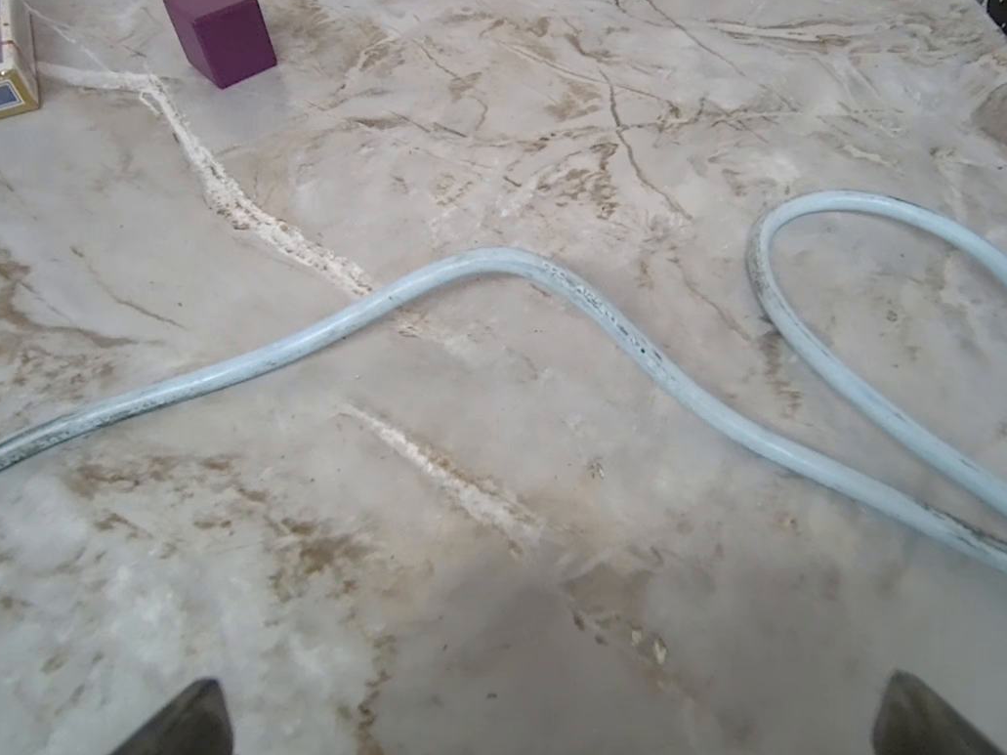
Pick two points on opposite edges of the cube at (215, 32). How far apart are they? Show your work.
Actual size ≈ 3.7 cm
Opposite edges: (181, 47), (262, 12)
Size in pixels = sqrt((262 - 181)^2 + (47 - 12)^2) = 88 px
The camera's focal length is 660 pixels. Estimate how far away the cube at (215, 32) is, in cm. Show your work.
Depth = focal length * actual size / size in pixels = 660 * 3.7 / 88 = 27.8 cm
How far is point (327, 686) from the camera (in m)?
0.148
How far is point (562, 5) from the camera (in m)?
0.336
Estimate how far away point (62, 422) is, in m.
0.186
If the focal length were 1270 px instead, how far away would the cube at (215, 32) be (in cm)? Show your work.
Depth = focal length * actual size / size in pixels = 1270 * 3.7 / 88 = 53.4 cm
